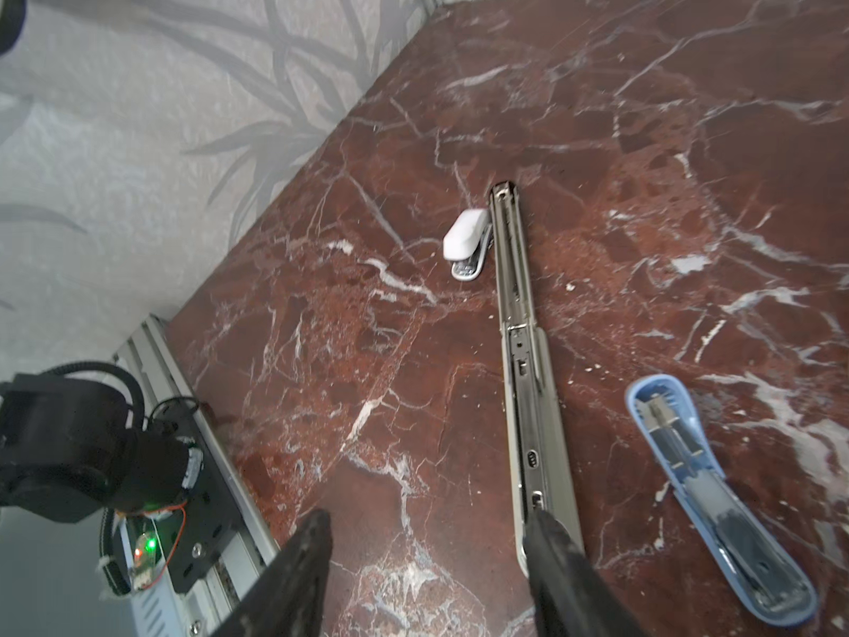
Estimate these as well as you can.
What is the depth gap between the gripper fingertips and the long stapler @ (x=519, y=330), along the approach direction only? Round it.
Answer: 16 centimeters.
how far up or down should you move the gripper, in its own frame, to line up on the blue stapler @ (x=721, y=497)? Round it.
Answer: Down by 6 centimeters.
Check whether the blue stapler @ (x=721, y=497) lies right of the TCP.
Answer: Yes.
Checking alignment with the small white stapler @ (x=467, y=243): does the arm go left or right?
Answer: Right.
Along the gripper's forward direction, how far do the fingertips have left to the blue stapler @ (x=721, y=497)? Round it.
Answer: 6 centimeters.
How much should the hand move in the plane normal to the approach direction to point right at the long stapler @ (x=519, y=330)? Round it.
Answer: Right by 7 centimeters / down by 3 centimeters.
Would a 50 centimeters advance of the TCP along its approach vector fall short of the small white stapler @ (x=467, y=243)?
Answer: No.
